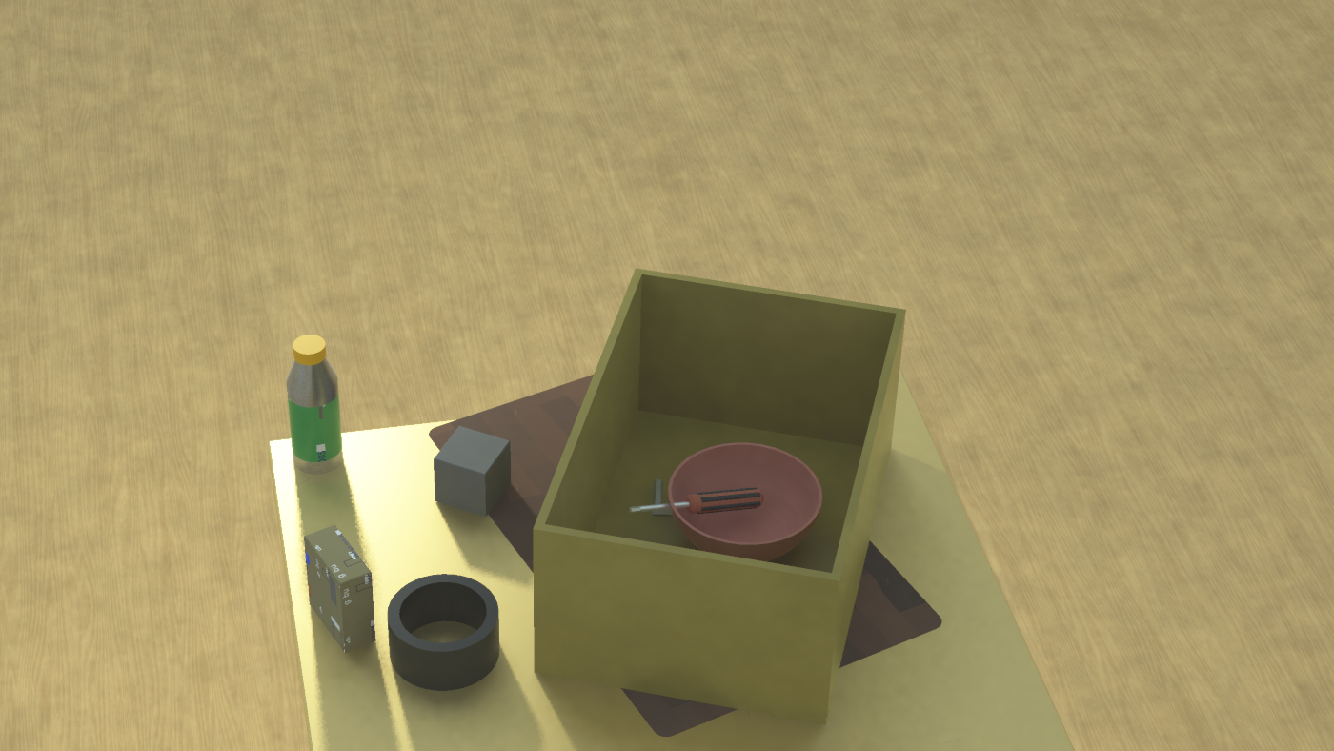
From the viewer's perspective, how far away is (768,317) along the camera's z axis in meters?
2.380

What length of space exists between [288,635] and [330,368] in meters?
1.132

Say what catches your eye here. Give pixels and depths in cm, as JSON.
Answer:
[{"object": "bowl", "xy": [757, 525], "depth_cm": 235.1}]

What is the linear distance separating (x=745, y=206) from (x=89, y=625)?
137.9 centimetres

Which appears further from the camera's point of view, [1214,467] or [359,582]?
[1214,467]

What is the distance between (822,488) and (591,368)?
1504 millimetres

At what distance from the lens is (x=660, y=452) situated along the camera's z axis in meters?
2.436

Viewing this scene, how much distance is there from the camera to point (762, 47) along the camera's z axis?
4630mm

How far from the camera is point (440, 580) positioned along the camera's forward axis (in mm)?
2222

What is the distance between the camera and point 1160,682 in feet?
11.088

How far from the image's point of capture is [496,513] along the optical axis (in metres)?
2.365

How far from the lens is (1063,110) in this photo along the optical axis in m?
4.490

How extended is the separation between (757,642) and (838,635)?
0.245 ft

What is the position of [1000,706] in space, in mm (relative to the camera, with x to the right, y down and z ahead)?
(290, 289, 2187)

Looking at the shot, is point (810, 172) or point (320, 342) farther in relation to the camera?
point (810, 172)

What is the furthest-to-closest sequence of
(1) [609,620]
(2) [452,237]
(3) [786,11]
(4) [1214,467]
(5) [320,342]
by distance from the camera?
(3) [786,11] > (2) [452,237] > (4) [1214,467] > (5) [320,342] > (1) [609,620]

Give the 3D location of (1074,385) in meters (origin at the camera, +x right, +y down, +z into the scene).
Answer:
(0.629, 0.015, 3.875)

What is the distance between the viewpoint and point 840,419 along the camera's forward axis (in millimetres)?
2437
